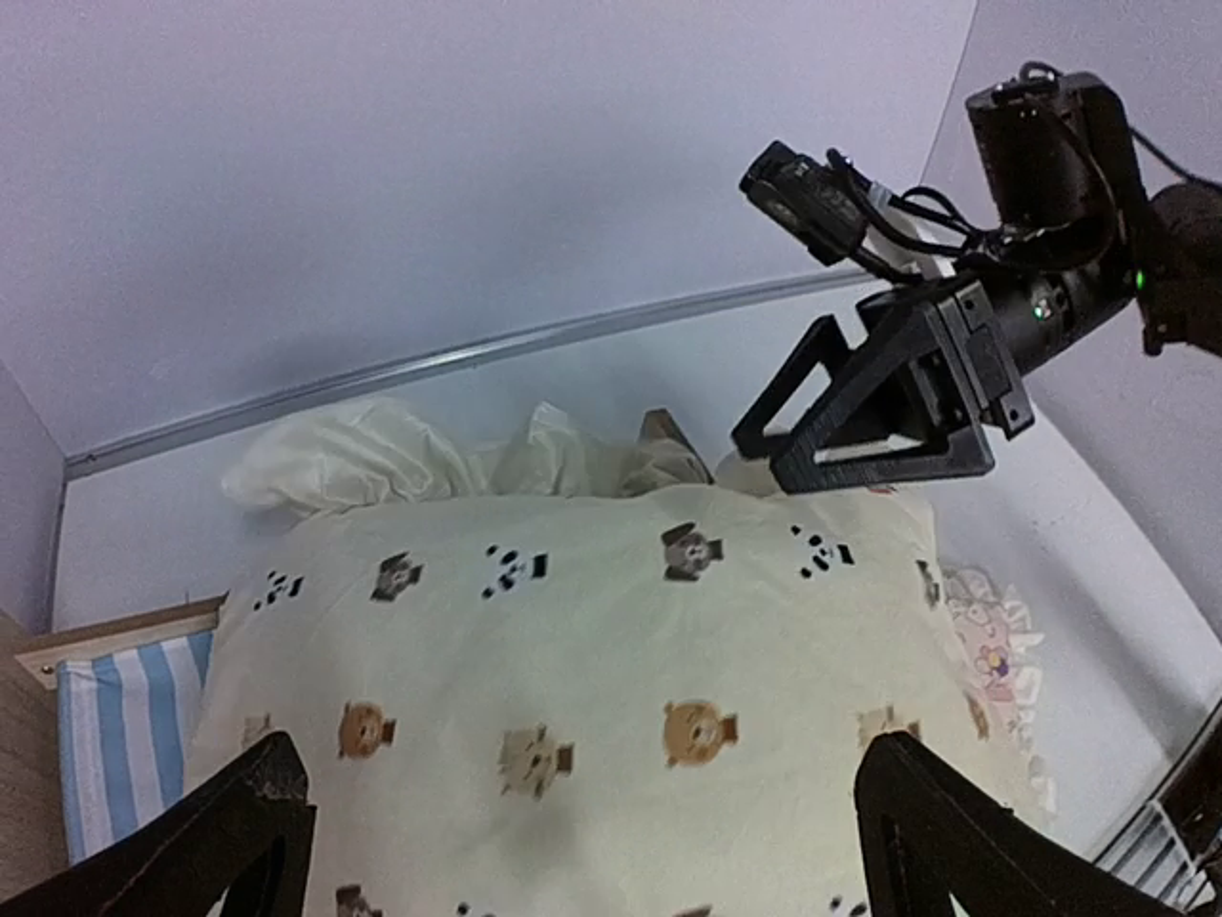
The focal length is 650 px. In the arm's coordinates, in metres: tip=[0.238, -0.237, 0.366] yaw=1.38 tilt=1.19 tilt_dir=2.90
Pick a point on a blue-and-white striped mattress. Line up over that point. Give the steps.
Blue-and-white striped mattress: pixel (128, 705)
Spot straight below the gripper: (544, 874)
Offset right in the image ≈ -0.278 m
Offset up in the image ≈ 0.077 m
Image right, in the arm's axes = (cos(yaw), sin(yaw)) = (cos(1.38), sin(1.38)) = (0.190, 0.982)
Image up, in the arm's axes = (-sin(yaw), cos(yaw)) = (-0.982, 0.190)
Move = offset right * image right + offset up * image up = -0.278 * (0.190, 0.982) + 0.077 * (-0.982, 0.190) = (-0.128, -0.258) m
Goal = tip + move = (0.238, -0.237) + (-0.128, -0.258) = (0.110, -0.495) m
Distance to move = sqrt((-0.128)^2 + (-0.258)^2) = 0.288 m
Lined up already (within 0.02 m)? 0.288 >= 0.02, so no
